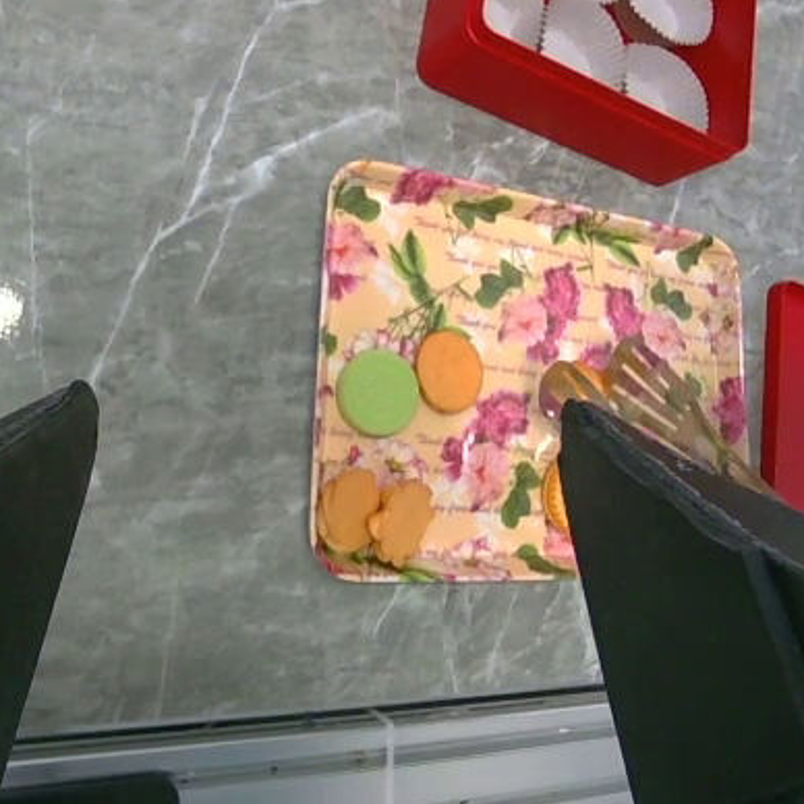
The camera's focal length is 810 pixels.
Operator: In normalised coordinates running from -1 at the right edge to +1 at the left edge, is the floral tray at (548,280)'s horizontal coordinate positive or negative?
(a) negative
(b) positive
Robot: (a)
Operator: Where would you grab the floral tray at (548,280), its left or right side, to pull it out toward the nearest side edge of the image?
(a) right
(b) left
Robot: (a)
